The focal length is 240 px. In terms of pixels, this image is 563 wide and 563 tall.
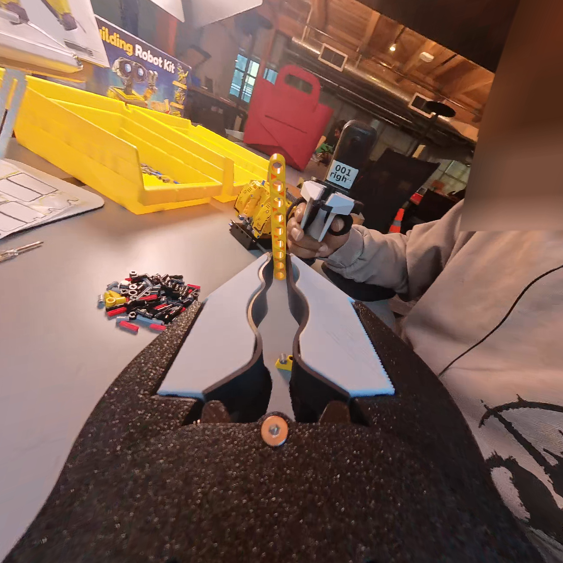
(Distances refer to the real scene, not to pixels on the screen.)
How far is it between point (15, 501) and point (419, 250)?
547mm

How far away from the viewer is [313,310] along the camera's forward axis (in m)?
0.092

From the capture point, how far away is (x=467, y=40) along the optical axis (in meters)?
2.896

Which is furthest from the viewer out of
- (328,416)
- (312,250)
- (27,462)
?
(312,250)

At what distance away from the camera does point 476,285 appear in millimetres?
279

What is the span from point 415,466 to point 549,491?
23.6 cm

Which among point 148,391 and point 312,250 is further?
point 312,250

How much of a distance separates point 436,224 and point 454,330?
0.789ft

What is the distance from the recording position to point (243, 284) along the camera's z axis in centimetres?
10.7

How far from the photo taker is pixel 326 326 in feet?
0.278

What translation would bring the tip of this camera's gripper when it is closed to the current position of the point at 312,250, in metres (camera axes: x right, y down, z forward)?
(0.046, -0.031, 0.197)

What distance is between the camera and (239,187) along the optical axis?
553 mm

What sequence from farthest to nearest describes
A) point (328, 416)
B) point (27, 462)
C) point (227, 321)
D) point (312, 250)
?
point (312, 250) > point (27, 462) > point (227, 321) > point (328, 416)

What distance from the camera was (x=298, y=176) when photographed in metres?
0.971

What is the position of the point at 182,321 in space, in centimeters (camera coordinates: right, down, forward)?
(-3.6, 1.5, 8.7)

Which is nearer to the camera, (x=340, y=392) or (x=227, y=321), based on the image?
(x=340, y=392)

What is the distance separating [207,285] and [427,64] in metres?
6.742

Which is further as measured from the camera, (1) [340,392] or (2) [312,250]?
(2) [312,250]

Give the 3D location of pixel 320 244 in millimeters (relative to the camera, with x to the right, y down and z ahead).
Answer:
(57, -54, 344)

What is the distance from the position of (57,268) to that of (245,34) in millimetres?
4927

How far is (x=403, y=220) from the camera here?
3.296 m

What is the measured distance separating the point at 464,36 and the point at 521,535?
15.404 feet

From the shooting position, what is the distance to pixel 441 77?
15.698 feet

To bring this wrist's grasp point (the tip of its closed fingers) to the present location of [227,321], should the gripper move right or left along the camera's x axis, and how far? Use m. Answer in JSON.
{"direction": "left", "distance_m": 0.020}

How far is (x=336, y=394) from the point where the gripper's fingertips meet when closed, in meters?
0.100

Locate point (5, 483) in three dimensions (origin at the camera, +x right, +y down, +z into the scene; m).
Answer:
(-0.143, 0.105, 0.123)

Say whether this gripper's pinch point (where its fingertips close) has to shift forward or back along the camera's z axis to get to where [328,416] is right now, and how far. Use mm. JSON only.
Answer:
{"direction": "back", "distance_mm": 95}
